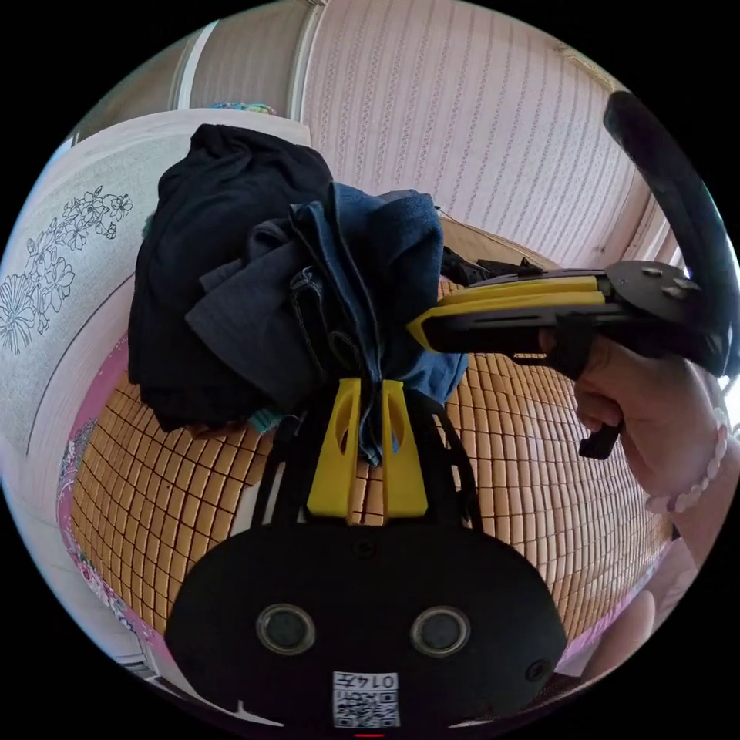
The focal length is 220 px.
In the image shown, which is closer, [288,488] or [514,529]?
[288,488]

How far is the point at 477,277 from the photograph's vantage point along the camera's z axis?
20.04 inches

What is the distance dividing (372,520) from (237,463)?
15.3 cm

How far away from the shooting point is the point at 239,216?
112mm

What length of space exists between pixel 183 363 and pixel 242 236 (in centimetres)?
9.3

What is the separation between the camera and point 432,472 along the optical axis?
7.2 cm

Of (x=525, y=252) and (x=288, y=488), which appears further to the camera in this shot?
(x=525, y=252)

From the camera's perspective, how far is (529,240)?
41.87 inches

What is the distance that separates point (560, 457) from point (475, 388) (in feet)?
0.605

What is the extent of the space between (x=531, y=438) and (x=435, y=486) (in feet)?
0.966

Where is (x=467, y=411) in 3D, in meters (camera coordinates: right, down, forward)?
(0.129, 0.045, 0.278)

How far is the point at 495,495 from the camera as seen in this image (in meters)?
0.212

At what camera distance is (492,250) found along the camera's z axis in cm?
81.2

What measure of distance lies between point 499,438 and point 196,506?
374 mm

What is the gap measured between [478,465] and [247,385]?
0.838ft

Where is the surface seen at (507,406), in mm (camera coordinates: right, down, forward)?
(205, 43, 292)

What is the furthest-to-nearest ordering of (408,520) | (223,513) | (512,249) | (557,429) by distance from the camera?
(512,249) → (557,429) → (223,513) → (408,520)

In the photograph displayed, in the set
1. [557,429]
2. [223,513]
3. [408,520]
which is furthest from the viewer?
[557,429]

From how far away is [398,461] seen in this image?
0.076 metres

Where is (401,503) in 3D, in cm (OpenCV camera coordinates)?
(0.9, 4.0, 6.3)

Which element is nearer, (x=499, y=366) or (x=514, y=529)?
(x=514, y=529)

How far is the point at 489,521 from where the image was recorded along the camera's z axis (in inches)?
7.62

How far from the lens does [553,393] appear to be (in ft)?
1.079
